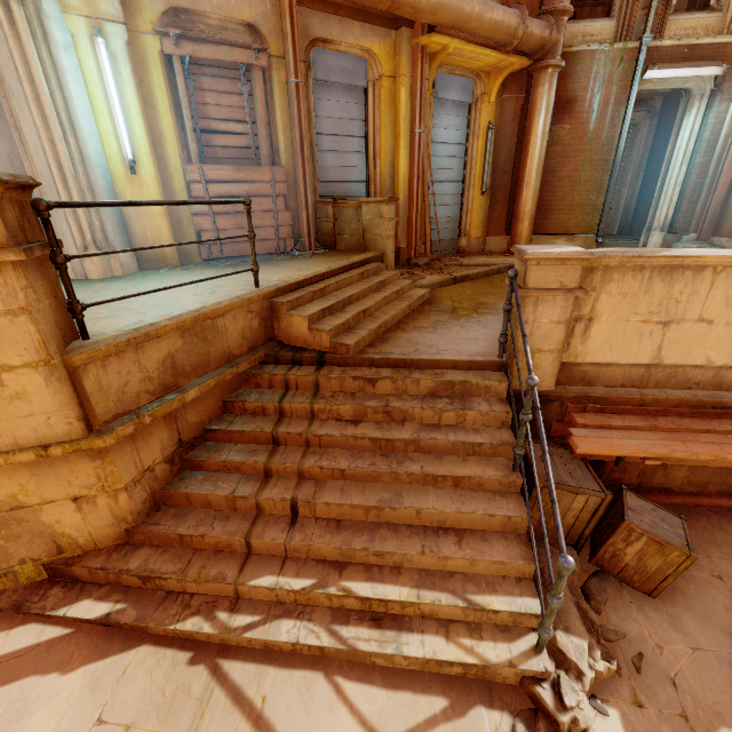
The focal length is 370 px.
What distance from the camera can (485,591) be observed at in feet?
9.75

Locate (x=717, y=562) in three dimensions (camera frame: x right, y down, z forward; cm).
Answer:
(369, 206, 384)

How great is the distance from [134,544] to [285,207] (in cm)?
599

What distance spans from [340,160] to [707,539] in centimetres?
825

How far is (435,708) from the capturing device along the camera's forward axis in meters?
2.59

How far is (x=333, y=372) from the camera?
421cm

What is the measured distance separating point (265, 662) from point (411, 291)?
541 centimetres

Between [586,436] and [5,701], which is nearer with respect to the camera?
[5,701]

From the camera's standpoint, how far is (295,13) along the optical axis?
5.84m

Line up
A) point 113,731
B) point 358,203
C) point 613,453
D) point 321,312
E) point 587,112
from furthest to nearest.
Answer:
point 587,112 > point 358,203 > point 321,312 > point 613,453 > point 113,731

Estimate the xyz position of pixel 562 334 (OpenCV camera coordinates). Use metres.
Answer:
(2.04, -0.33, 3.80)

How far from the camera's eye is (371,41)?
269 inches

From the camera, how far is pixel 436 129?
852cm

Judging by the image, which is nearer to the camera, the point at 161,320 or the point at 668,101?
the point at 161,320

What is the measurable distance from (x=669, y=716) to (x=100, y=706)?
4.11m

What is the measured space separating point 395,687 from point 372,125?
8.77 m

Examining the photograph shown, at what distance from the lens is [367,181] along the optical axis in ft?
26.1

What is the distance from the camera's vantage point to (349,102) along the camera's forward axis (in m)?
7.22

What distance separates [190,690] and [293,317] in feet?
11.4

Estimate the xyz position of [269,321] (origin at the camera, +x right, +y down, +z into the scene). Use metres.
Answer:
(-1.21, -0.55, 4.58)

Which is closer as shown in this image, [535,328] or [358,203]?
[535,328]

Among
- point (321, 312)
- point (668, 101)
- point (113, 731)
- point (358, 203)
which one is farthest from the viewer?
point (668, 101)

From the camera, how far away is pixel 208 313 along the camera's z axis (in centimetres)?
370
